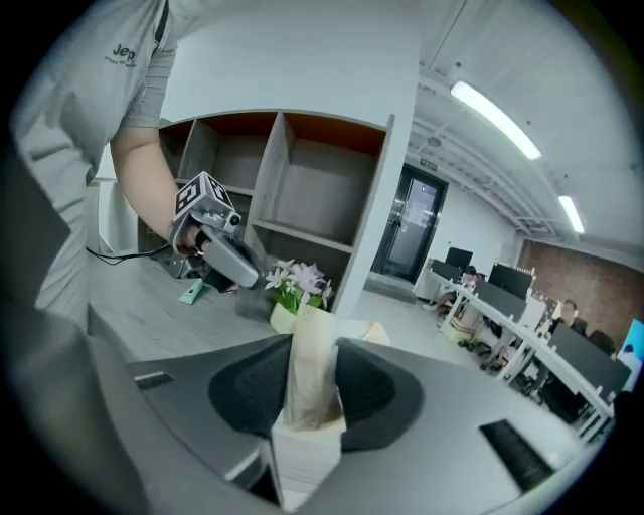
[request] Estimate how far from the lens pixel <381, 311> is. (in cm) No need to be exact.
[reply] Measured from the camera, pixel <381, 311> is 221 cm away.
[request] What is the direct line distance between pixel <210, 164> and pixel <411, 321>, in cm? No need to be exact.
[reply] As the crow flies, pixel <210, 164> to pixel <411, 321> is 279 cm.
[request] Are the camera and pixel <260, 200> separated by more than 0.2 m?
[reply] Yes
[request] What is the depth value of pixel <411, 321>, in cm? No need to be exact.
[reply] Pixel <411, 321> lies at roughly 208 cm from the camera.
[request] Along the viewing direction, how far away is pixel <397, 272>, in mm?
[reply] The range from the camera to pixel <397, 272> is 3116 mm.
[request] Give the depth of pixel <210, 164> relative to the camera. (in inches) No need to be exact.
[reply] Seen from the camera, pixel <210, 164> lies at a depth of 17 in.
